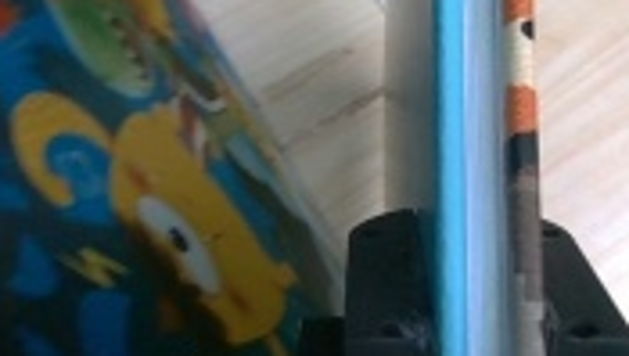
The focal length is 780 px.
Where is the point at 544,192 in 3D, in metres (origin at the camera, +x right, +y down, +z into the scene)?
(0.110, 0.007, 0.363)

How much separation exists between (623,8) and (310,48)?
0.523 ft

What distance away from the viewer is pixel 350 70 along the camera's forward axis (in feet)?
1.200

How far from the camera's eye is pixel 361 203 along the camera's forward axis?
1.164 feet

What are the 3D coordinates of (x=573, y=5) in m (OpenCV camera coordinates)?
(0.129, -0.086, 0.382)

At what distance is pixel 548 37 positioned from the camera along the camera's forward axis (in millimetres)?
378

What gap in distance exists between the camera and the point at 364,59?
36.7 cm

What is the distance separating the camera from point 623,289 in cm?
35.8

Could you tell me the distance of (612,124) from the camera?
0.373m

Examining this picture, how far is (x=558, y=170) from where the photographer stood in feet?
1.201

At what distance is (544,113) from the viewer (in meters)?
0.371

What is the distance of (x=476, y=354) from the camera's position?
0.075 m

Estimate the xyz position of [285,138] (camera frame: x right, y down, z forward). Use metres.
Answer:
(-0.012, -0.017, 0.357)
